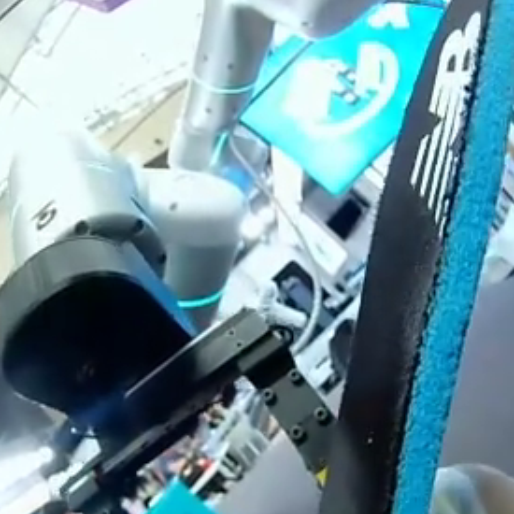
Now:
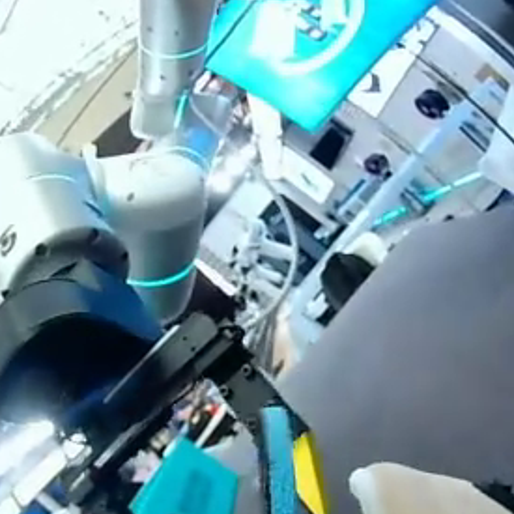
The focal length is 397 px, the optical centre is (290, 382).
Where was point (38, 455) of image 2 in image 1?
[22, 486]
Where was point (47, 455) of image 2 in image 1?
[31, 487]
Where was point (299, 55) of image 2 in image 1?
[332, 117]
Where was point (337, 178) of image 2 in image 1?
[350, 249]
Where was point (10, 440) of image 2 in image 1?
out of view
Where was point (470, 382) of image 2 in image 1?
[497, 432]
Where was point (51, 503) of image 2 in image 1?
out of view
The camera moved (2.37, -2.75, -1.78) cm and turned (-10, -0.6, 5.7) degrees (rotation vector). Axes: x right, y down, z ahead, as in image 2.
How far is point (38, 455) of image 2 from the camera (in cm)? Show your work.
Match in image 1: (22, 486)
Lens distortion: too large to triangulate
Depth by eye ≈ 512.1 cm
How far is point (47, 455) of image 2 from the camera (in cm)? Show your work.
Match in image 1: (31, 487)
Lens distortion: too large to triangulate
Depth by eye ≈ 515.7 cm
